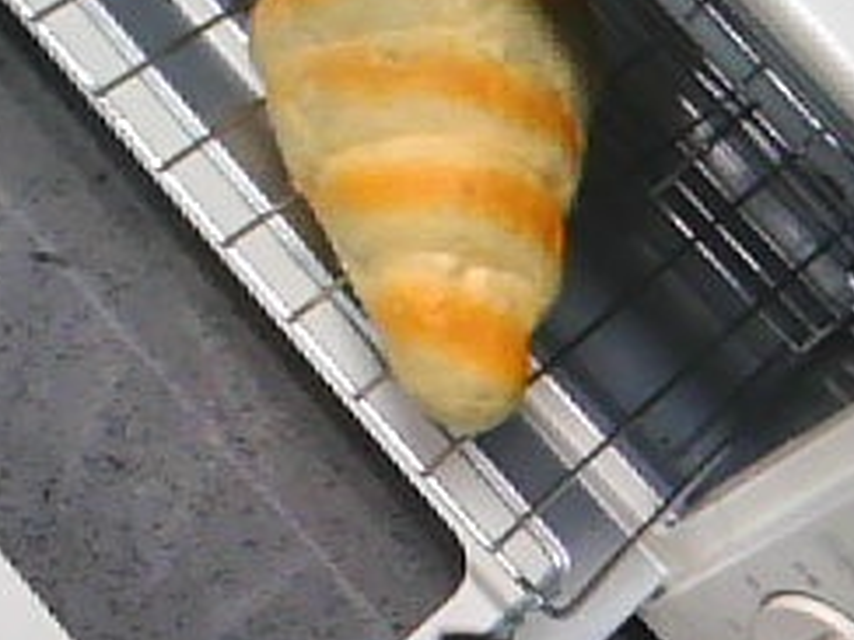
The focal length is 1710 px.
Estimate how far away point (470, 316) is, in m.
0.372
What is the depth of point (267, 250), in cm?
43.4
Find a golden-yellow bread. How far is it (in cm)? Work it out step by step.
Location: (414, 36)
Edge pixels: (305, 194), (580, 48)
Apparent size = sqrt((580 - 305)^2 + (194 - 48)^2) = 311 px
Real size: about 7.1 cm
Distance = focal length * real size / apparent size = 1710 * 7.1 / 311 = 39.0 cm
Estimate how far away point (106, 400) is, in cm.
44.1
